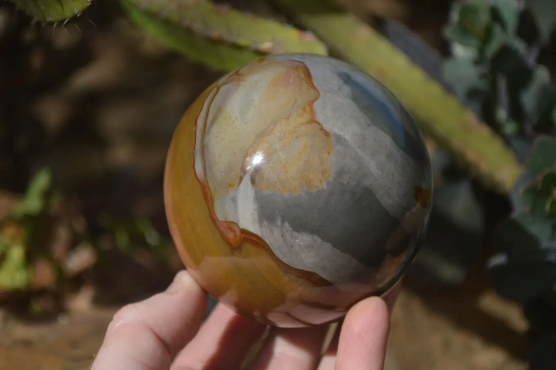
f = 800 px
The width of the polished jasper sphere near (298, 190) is 3.3 inches.
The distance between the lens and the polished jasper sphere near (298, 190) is 9.5 inches.
